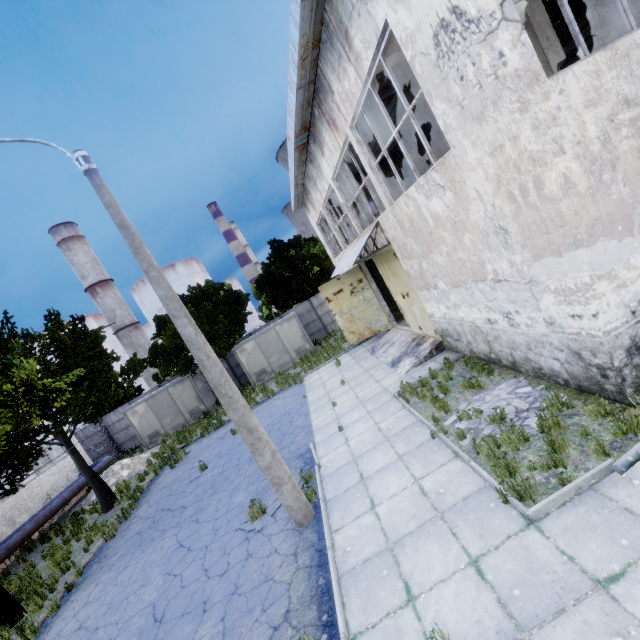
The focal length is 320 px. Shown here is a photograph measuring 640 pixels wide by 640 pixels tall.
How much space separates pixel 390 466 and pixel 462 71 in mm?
7617

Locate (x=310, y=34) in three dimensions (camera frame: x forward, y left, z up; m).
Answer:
(8.12, 0.24, 7.24)

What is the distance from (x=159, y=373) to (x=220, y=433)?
68.7 feet

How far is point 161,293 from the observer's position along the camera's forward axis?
648 centimetres

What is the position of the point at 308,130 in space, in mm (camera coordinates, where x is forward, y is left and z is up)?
(13211, 475, 7823)

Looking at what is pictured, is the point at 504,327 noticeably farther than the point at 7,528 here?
No

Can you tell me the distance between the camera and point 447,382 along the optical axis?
31.0 ft

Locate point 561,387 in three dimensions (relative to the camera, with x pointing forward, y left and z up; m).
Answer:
(6.77, -5.11, -1.43)

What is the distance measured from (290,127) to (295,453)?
12283 millimetres

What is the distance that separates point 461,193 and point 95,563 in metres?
15.6

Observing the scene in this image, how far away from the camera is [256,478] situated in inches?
405

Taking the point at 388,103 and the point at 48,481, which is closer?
the point at 388,103

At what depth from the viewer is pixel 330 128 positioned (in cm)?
1084

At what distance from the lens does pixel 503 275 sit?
262 inches

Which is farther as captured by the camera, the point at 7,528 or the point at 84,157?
the point at 7,528

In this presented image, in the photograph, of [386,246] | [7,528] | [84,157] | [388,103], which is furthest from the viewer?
[7,528]

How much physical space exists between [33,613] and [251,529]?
8.07m

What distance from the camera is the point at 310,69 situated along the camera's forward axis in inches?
372

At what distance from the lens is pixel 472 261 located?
7.39 meters

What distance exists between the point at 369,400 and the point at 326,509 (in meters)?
4.66

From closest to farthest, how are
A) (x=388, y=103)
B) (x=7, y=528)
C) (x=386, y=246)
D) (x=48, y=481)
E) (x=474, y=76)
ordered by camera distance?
(x=474, y=76) → (x=386, y=246) → (x=388, y=103) → (x=7, y=528) → (x=48, y=481)

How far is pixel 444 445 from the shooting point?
7.02 metres

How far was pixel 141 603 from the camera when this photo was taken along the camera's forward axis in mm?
7488
